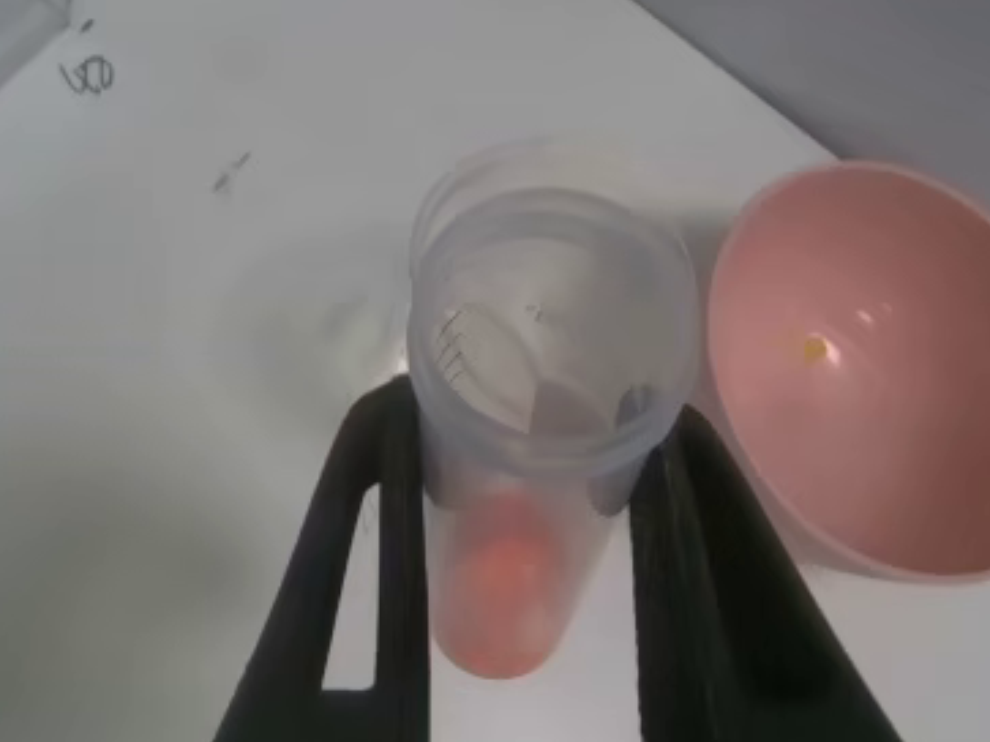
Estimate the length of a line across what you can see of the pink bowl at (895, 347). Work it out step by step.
True size ≈ 14.7 cm
Edge pixels: (847, 164), (950, 577)
Apparent size = √((950 - 847)² + (577 - 164)²) = 426 px
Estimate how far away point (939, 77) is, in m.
0.35
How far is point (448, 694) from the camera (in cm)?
30.0
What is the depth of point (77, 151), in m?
0.32
